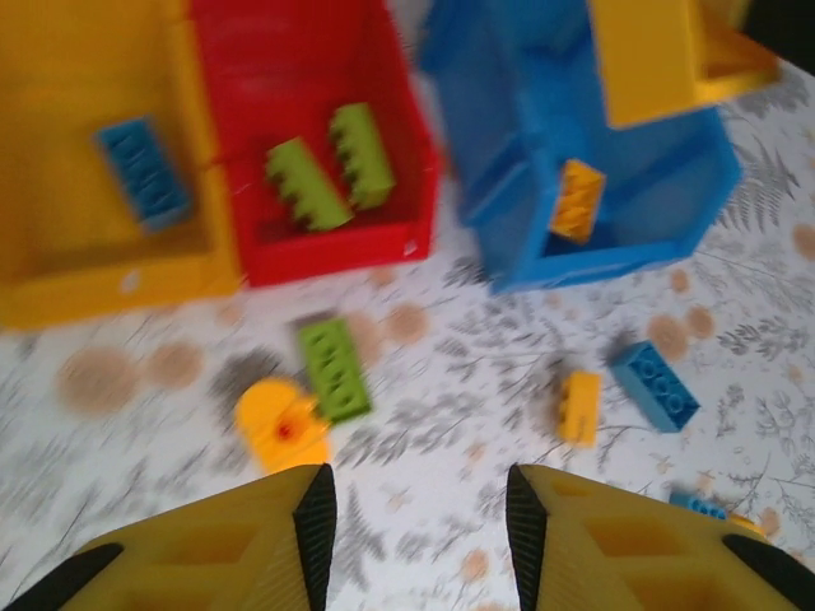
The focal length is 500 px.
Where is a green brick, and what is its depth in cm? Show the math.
Pixel: (334, 369)
Endpoints: (318, 320), (348, 418)
Apparent size = sqrt((348 - 318)**2 + (418 - 320)**2) = 102 px
Actual size ~ 6.4 cm
Depth = focal length * actual size / apparent size = 500 * 6.4 / 102 = 31.4 cm
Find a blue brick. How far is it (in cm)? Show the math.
Pixel: (143, 172)
Endpoints: (118, 123), (171, 223)
Apparent size = sqrt((171 - 118)**2 + (223 - 123)**2) = 113 px
Actual size ~ 6.8 cm
Depth = focal length * actual size / apparent size = 500 * 6.8 / 113 = 30.1 cm
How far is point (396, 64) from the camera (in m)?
0.300
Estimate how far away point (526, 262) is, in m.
0.299
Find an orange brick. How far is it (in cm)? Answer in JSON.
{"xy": [576, 200], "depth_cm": 38.5}
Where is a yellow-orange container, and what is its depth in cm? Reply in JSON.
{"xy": [77, 274], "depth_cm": 24.9}
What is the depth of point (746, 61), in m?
0.171
